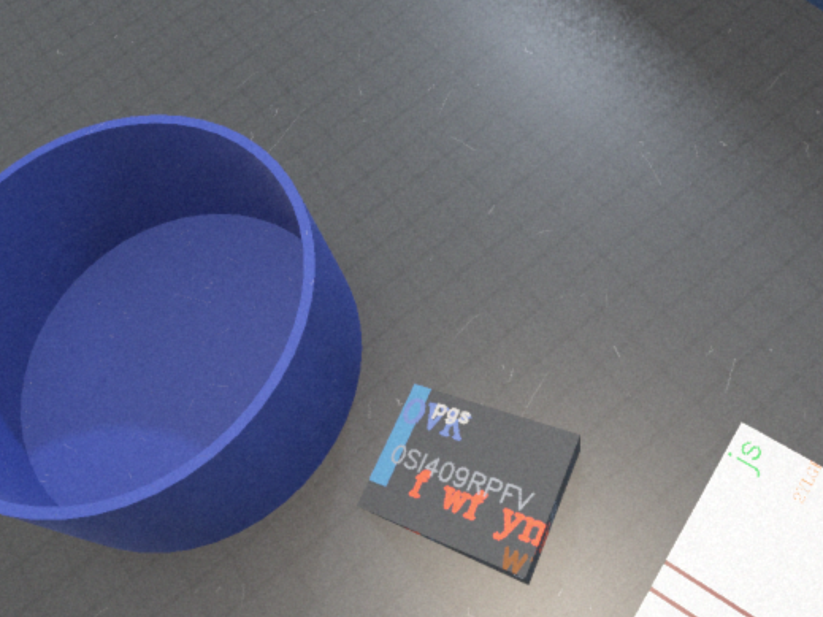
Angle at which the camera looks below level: 64°
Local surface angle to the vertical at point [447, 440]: 73°
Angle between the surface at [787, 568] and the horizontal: 0°
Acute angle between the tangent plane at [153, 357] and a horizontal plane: 0°
